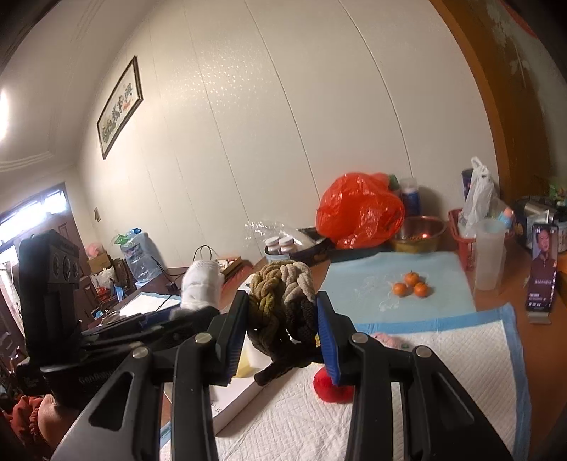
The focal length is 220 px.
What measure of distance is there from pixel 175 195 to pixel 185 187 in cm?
13.2

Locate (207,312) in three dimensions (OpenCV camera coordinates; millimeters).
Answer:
(-52, 51, 141)

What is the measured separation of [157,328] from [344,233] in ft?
2.00

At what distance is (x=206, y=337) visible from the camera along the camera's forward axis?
0.260 ft

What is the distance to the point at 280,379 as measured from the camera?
0.33 m

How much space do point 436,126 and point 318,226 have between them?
1.895 ft

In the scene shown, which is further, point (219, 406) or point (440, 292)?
point (440, 292)

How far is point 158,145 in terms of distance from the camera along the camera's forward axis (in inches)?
46.58

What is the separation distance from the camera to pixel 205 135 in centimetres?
99.9

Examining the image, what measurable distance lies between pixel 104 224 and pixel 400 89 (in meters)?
3.36

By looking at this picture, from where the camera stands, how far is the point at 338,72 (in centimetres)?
62.4

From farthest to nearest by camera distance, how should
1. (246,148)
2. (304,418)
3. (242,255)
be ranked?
(242,255) > (246,148) > (304,418)

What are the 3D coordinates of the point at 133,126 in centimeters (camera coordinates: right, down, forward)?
(-116.3, -88.3, 124.9)

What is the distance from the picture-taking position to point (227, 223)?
3.826 feet

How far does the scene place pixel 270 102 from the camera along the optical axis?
79.0 centimetres

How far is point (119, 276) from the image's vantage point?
236.4cm

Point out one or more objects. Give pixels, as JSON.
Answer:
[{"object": "braided rope knot", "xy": [283, 301]}]

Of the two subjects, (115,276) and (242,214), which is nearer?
(242,214)
